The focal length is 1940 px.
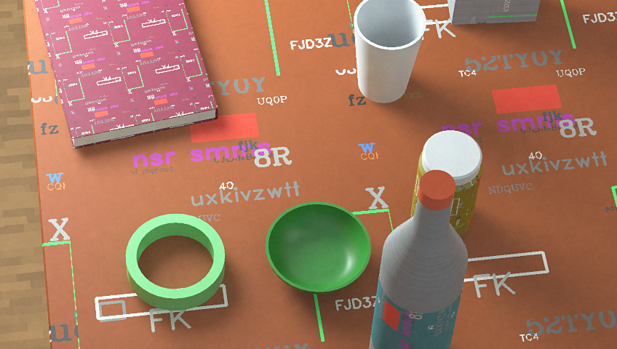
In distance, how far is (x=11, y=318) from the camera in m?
2.948

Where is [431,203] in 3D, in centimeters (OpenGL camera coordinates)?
(10.2, -2.4, -162.0)

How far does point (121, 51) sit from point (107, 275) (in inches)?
10.34

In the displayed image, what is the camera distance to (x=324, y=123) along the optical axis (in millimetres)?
2020

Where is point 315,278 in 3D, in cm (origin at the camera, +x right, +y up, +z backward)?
(0.7, -10.3, -191.2)

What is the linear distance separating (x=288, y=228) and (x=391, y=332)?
20.5cm

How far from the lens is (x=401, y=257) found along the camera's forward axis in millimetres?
1689

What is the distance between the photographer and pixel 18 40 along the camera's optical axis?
3.239 metres

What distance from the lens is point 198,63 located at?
80.00 inches

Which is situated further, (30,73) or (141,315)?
(30,73)

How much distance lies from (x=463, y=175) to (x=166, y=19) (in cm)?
40.1

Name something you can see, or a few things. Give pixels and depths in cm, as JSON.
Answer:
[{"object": "bottle", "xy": [421, 273], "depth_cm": 168.6}]

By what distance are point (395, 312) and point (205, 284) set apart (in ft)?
0.740

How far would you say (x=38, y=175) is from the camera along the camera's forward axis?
197.1cm

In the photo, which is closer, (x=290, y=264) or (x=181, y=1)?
(x=290, y=264)

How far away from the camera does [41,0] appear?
207.0 centimetres

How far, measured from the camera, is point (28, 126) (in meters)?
3.143
